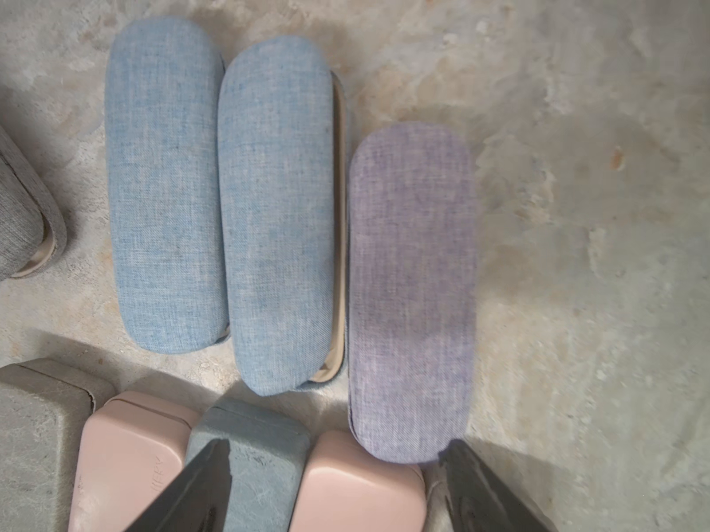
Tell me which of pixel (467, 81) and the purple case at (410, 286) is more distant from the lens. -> pixel (467, 81)
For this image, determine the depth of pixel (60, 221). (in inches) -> about 7.0 inches
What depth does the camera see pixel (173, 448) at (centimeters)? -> about 16.2 centimeters
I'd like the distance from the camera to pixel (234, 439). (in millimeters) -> about 156 millimeters
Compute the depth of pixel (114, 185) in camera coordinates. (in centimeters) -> about 14.6 centimeters
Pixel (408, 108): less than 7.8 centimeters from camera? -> no
